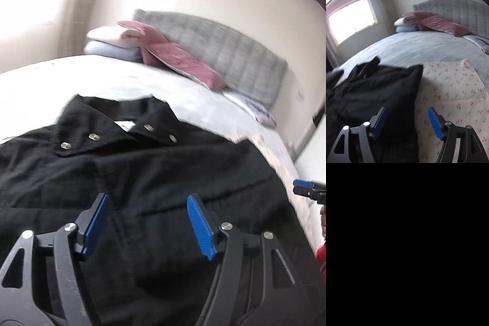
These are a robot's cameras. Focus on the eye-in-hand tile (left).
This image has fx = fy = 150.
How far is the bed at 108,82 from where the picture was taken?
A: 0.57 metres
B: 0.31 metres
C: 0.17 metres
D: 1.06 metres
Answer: A: 0.57 metres
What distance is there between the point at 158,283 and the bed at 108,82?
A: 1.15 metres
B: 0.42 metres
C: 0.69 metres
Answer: C: 0.69 metres
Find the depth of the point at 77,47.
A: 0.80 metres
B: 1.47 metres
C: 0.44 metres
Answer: B: 1.47 metres
